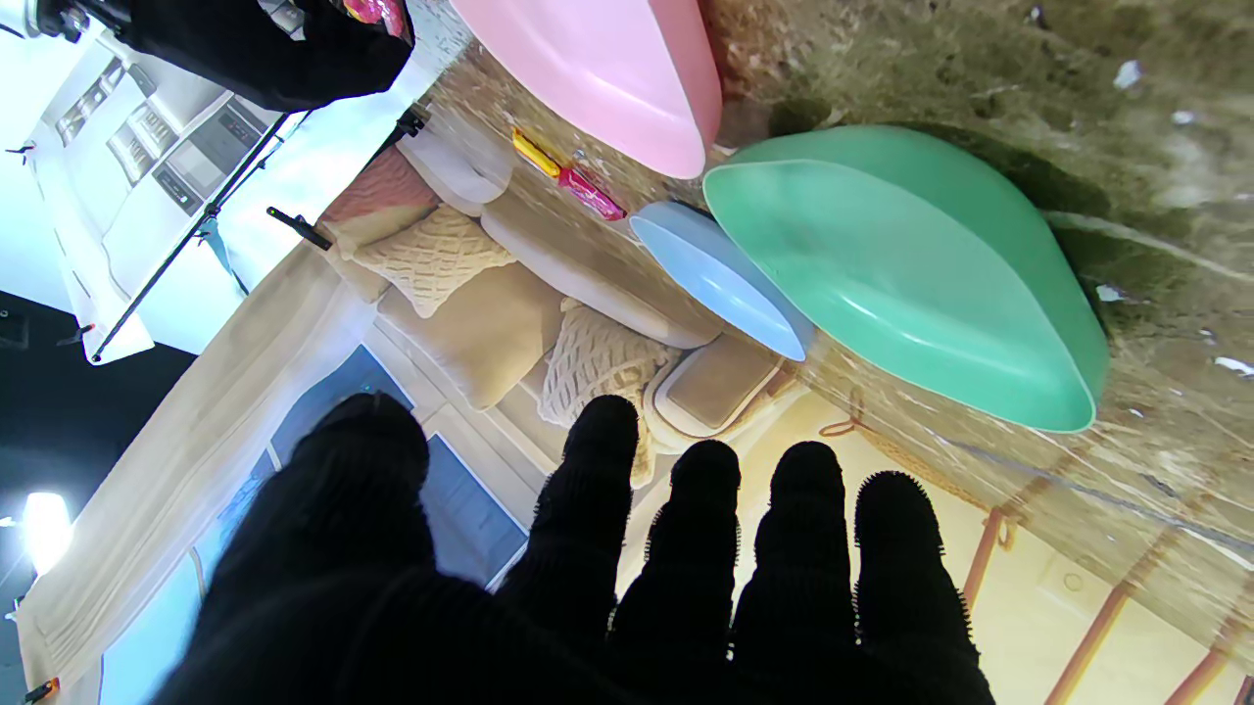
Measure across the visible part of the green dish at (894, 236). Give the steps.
Real size ≈ 11.6 cm
Edges: (745, 149), (1106, 374)
Size in pixels = √((1106 - 745)² + (374 - 149)²) = 425 px
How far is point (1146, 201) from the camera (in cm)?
10.8
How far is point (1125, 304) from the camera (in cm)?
13.9
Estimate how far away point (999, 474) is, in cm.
36.5
